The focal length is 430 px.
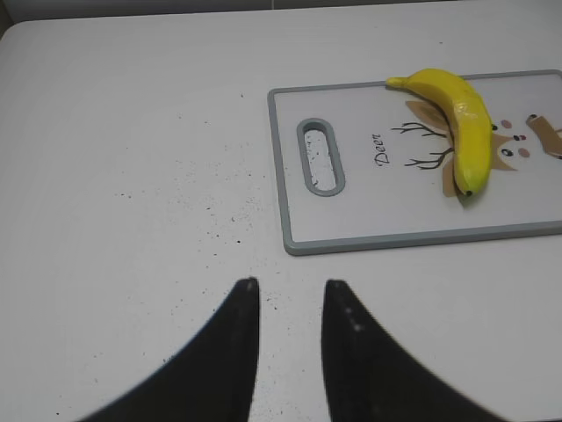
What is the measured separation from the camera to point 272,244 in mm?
388

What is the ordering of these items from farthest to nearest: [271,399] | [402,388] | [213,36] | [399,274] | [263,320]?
1. [213,36]
2. [399,274]
3. [263,320]
4. [271,399]
5. [402,388]

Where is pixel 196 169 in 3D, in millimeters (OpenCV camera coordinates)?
(-88, -28, 444)

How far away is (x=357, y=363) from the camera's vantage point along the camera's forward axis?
7.8 cm

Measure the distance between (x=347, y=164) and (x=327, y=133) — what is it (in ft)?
0.159

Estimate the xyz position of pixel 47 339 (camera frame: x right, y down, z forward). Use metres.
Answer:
(-0.180, 0.111, 0.337)

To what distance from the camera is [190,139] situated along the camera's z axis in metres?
0.471

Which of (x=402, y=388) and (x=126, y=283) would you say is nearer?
(x=402, y=388)

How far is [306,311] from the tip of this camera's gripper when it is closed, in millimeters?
238

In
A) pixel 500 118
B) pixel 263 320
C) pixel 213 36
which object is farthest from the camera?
pixel 213 36

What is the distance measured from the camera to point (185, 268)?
37.4 centimetres

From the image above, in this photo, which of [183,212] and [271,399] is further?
[183,212]

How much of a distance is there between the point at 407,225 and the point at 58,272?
30.9 centimetres

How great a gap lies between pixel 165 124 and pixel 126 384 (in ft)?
0.902

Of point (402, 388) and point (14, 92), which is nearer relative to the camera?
point (402, 388)

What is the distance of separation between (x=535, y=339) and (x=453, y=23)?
1.481 feet

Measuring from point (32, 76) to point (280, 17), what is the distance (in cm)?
33.7

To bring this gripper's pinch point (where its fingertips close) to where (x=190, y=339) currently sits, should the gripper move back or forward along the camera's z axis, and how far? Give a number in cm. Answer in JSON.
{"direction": "forward", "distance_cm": 21.6}

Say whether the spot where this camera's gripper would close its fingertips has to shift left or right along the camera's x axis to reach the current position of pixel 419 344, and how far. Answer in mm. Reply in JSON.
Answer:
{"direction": "right", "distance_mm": 103}

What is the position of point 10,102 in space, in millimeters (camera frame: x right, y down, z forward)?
(-316, -110, 510)

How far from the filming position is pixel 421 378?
0.074m

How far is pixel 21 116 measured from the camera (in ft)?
1.623

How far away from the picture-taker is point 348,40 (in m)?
0.588

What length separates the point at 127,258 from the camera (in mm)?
380

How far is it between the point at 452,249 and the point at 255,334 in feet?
1.052

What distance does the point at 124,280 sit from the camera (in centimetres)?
36.8

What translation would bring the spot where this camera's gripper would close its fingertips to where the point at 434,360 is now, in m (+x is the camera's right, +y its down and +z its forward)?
(0.112, 0.088, 0.207)
